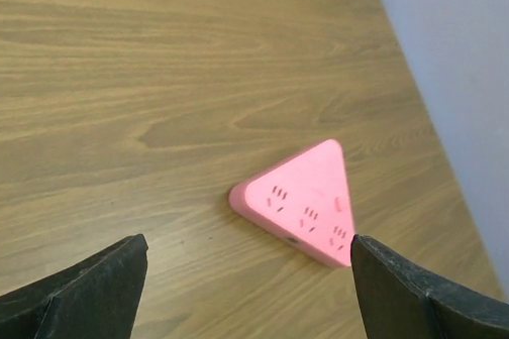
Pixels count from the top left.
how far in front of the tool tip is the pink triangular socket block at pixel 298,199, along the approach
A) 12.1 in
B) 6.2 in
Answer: B) 6.2 in
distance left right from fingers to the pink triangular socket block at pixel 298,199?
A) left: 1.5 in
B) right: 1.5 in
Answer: B) right: 1.5 in
